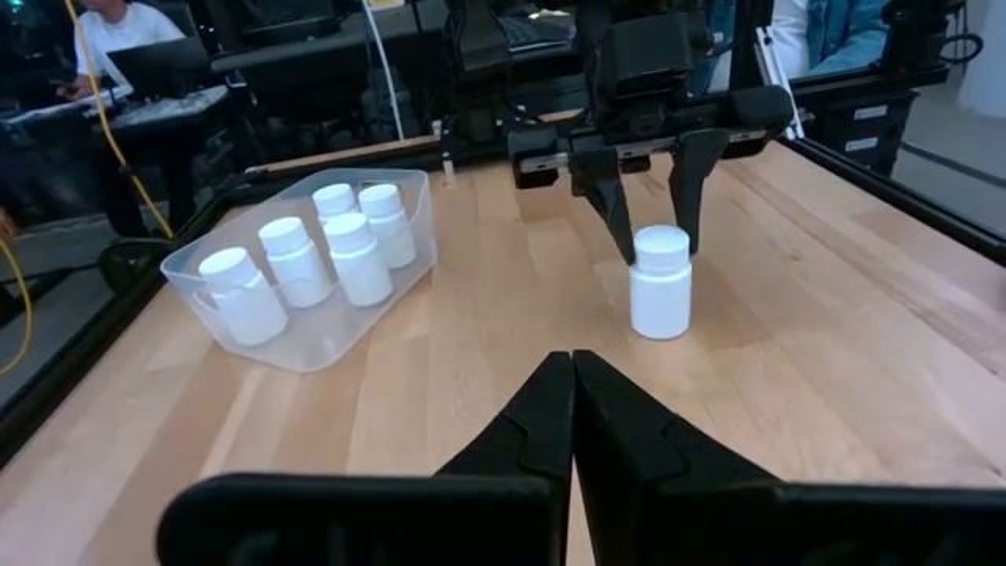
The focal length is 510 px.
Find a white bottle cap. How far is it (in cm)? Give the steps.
Pixel: (334, 197)
Endpoints: (314, 204), (354, 194)
Span in the image = sqrt((354 - 314)^2 + (204 - 194)^2) = 41 px
Actual span: about 3.7 cm
Depth = focal length * actual span / span in the image = 510 * 3.7 / 41 = 46.0 cm
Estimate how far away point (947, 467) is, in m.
0.245
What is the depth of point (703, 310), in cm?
37.0
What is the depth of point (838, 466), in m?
0.254
